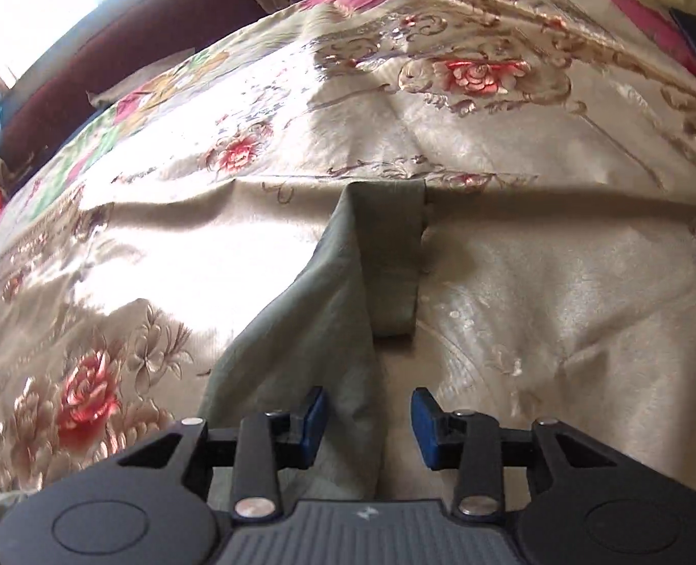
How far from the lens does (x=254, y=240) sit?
0.870 feet

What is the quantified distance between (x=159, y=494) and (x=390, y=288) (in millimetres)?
152

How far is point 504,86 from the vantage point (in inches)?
11.11

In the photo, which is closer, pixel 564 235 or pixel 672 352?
pixel 672 352

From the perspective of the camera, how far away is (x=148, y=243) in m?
0.316

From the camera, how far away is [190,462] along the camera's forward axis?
6.4 centimetres

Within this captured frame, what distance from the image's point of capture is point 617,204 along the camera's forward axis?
182 mm

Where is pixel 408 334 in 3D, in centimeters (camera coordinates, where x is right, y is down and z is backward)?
(2.9, 2.5, -18.1)

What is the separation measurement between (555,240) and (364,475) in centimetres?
15.5

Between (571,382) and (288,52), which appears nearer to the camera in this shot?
(571,382)

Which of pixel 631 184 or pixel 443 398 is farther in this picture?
pixel 631 184

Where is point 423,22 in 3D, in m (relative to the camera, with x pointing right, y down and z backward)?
(0.089, -0.325, -0.387)

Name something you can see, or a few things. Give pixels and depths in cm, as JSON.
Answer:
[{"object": "glossy cream satin cover", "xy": [550, 280], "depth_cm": 17.5}]

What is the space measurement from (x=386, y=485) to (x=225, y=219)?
0.240 m

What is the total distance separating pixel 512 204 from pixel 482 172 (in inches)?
1.45

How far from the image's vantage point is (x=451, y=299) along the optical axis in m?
0.185

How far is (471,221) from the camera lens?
0.694ft

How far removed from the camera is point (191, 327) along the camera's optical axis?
0.230m
